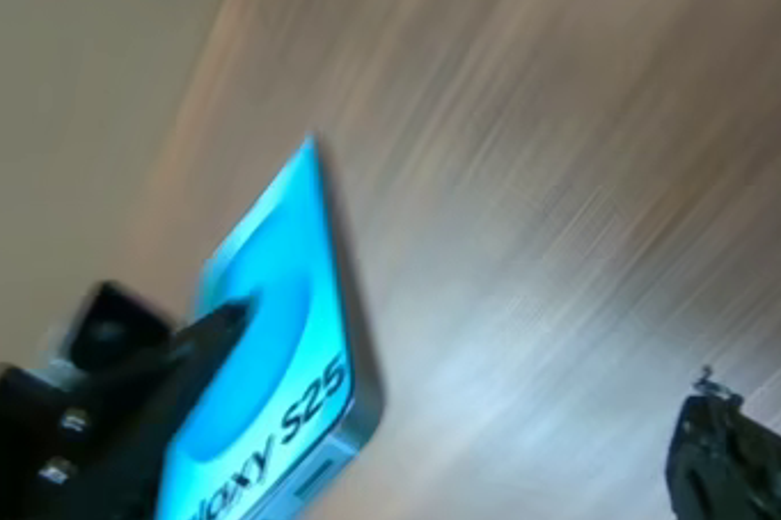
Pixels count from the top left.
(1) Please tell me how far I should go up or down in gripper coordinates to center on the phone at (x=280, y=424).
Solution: 4.5 centimeters down
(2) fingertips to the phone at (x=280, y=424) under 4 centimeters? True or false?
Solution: false
